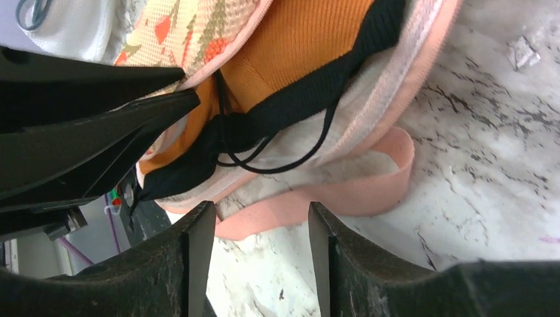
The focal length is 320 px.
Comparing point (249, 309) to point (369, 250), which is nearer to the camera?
point (369, 250)

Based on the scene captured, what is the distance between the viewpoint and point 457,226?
0.430 feet

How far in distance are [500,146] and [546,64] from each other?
30mm

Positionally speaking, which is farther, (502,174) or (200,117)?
(200,117)

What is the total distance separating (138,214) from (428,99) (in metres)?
0.386

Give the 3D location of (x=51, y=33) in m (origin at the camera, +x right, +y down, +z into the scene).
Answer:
(-0.301, -0.166, 0.420)

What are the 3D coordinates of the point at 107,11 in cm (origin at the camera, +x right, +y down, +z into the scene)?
(-23.3, -19.8, 43.2)

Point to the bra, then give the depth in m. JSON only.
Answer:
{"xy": [299, 53], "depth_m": 0.140}

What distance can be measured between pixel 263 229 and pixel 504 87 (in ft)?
0.530

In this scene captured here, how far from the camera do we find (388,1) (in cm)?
10.5

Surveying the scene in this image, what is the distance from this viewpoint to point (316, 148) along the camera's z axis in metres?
0.143

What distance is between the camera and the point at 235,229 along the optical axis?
0.248 meters

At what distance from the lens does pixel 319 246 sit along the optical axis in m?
0.110

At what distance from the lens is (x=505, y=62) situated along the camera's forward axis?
0.384ft

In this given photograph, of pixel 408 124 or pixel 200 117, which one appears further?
pixel 200 117

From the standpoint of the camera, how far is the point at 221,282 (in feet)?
0.893

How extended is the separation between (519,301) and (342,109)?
10.4cm

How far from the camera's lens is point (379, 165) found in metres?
0.154
